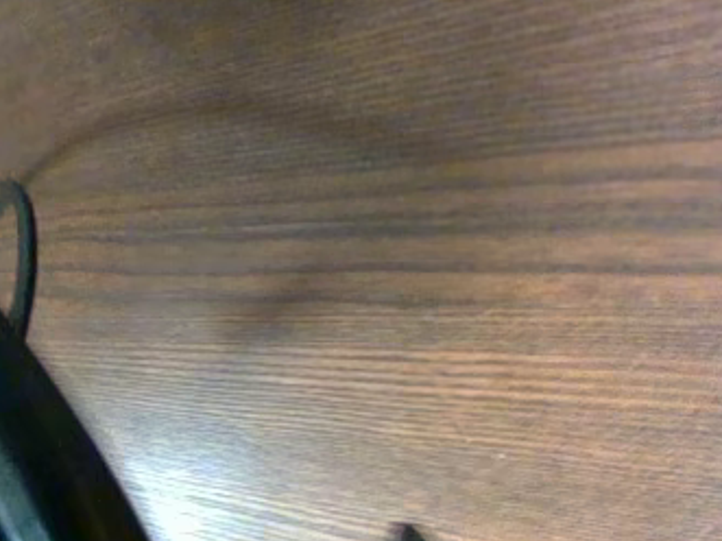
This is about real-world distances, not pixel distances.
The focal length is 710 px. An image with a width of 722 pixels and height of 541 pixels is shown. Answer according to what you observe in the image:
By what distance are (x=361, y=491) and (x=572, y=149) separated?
0.11m

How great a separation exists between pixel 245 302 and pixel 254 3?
90 millimetres

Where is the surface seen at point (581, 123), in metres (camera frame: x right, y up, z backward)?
(0.049, 0.033, -0.172)

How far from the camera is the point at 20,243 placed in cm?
27.4

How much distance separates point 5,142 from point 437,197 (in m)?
0.19

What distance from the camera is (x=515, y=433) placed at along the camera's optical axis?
0.18 m

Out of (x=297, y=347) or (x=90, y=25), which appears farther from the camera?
(x=90, y=25)

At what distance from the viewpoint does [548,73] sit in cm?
17.5

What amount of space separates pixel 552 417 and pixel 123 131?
0.17m

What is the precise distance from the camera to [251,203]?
218 mm

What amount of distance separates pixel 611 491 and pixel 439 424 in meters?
0.04

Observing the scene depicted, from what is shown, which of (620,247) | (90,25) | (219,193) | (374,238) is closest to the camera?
(620,247)

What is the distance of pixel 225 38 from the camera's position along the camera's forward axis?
0.22 m

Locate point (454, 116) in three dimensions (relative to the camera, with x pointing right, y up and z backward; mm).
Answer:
(23, 39, -187)

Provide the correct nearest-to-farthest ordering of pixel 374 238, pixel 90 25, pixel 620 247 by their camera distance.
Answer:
pixel 620 247 < pixel 374 238 < pixel 90 25

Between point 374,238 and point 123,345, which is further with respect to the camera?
point 123,345

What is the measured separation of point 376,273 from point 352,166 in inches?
1.20

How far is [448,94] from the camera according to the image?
18.7 cm

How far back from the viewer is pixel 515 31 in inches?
7.02

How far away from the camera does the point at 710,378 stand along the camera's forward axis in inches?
6.37

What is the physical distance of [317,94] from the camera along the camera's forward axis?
8.08 inches

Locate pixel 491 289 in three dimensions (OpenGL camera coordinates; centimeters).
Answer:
(3.2, -0.5, -18.4)

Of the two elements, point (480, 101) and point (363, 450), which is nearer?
point (480, 101)
